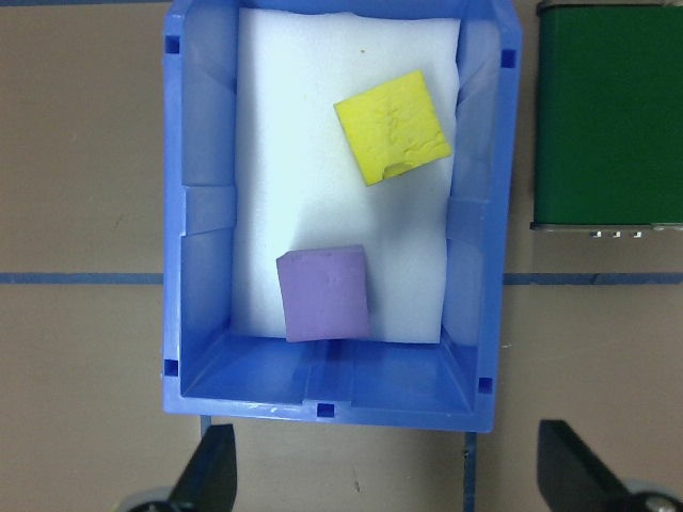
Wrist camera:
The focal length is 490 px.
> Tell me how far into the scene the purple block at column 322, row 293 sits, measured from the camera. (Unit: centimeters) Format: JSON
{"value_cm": 34.0}
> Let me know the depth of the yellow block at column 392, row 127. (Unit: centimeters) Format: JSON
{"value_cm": 32.6}
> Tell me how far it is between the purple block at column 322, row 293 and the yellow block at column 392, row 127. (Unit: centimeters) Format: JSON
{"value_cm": 12.1}
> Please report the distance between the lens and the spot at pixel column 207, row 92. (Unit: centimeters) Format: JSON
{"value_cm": 32.6}
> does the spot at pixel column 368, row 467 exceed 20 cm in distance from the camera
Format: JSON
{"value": true}
